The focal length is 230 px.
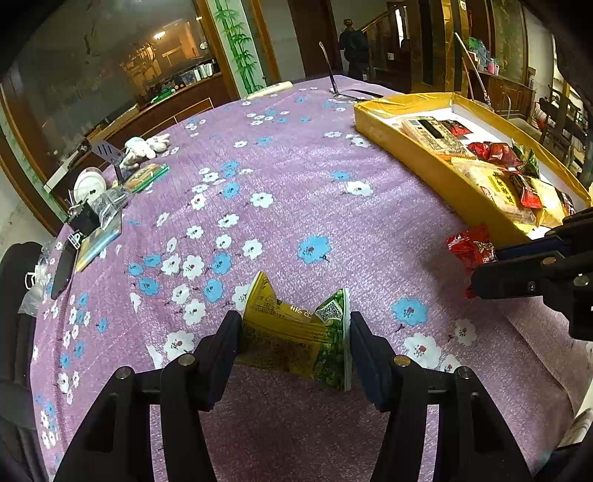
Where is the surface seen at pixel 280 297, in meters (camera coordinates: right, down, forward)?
(-0.009, 0.030, 0.160)

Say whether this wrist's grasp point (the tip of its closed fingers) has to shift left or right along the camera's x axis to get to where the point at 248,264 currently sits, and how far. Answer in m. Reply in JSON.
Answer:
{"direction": "left", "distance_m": 0.036}

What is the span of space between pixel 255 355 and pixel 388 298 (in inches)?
3.67

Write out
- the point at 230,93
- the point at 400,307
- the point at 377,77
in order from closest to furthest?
the point at 400,307
the point at 230,93
the point at 377,77

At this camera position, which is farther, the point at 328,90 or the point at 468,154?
the point at 328,90

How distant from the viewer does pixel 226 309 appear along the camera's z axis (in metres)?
0.162

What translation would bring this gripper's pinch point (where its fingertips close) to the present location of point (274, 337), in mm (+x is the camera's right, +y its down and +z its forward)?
(-9, 3, -30)

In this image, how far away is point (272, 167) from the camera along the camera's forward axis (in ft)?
0.866

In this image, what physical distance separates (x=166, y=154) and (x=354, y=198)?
41.6 centimetres

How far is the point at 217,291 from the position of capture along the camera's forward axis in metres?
0.172

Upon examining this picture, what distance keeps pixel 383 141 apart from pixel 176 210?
0.880 feet

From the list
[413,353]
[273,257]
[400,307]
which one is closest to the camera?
[413,353]

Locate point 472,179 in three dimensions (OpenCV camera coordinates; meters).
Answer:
(0.177, -0.075, 0.163)

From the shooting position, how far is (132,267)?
17.5 cm

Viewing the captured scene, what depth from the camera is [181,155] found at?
366 mm

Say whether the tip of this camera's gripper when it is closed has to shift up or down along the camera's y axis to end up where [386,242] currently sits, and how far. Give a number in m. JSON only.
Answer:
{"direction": "up", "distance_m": 0.045}

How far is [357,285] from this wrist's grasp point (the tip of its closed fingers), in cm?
5.3

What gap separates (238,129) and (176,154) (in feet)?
0.433

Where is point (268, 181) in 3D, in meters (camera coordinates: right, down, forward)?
(-0.028, -0.083, 0.243)

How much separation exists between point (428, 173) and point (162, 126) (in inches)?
46.27

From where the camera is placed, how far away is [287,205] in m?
0.216

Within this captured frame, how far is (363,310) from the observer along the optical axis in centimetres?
14.2

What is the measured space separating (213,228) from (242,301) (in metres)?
0.092

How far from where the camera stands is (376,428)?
3.70 inches

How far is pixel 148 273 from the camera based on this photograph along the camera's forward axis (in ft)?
0.593

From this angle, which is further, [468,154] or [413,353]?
[468,154]

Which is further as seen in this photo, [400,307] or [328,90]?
[328,90]
